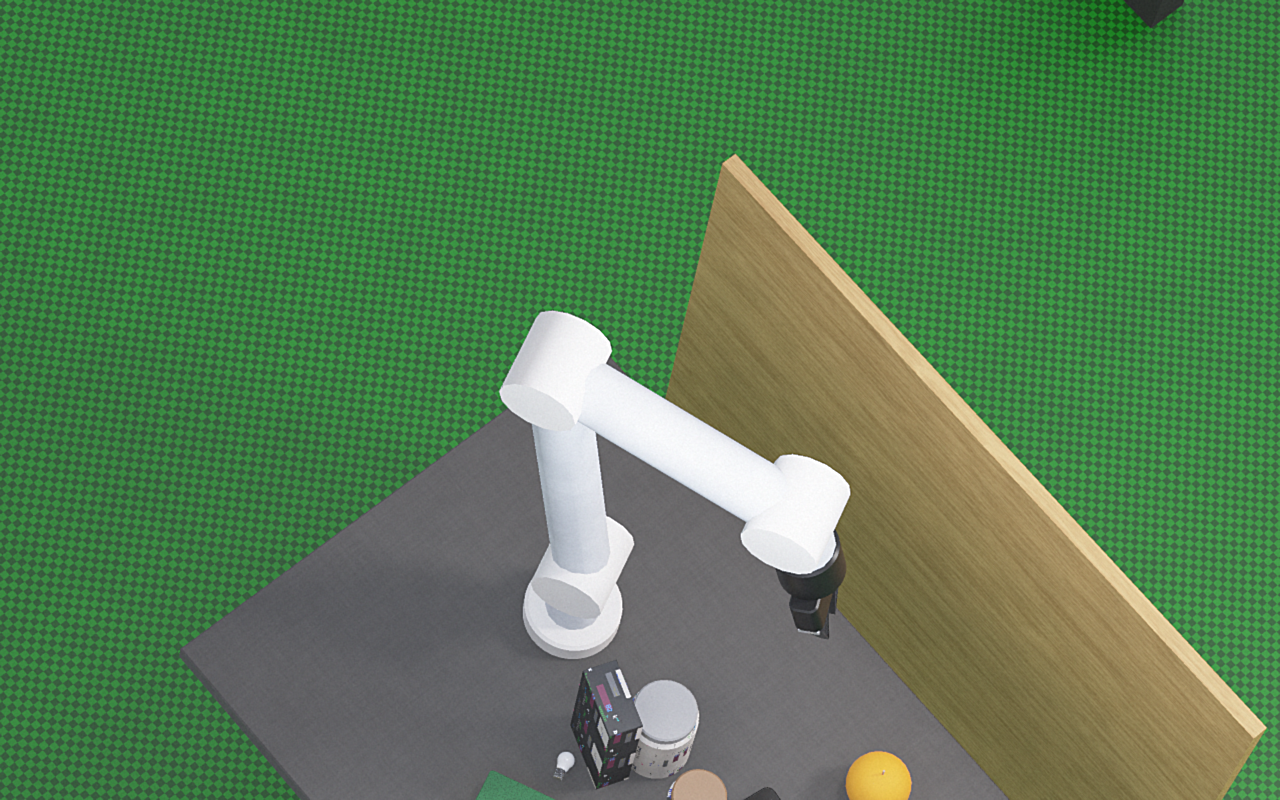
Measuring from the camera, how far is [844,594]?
5962mm

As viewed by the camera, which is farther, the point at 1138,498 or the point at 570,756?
the point at 1138,498

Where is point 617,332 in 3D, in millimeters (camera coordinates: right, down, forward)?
(-31, -94, 6554)

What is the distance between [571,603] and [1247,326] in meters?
1.664

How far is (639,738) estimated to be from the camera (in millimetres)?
5272

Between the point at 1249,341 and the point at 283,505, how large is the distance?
1.384 metres

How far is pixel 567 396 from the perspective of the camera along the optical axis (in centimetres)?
487.5

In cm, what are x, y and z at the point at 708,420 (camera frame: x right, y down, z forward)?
(8.7, 2.6, 598.0)

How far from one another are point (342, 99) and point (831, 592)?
183.6 centimetres

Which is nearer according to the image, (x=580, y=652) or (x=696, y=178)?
(x=580, y=652)

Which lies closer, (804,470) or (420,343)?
(804,470)

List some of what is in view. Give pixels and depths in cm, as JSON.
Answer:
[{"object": "box", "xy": [606, 724], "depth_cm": 523.0}, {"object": "bulb", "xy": [563, 765], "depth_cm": 537.6}]

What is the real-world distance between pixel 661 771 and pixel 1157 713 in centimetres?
57.2

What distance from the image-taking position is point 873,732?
17.868 ft

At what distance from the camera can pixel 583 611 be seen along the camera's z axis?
5.321 meters

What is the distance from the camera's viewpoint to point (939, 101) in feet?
22.155

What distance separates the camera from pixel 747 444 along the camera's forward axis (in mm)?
5922

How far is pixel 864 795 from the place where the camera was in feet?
17.561
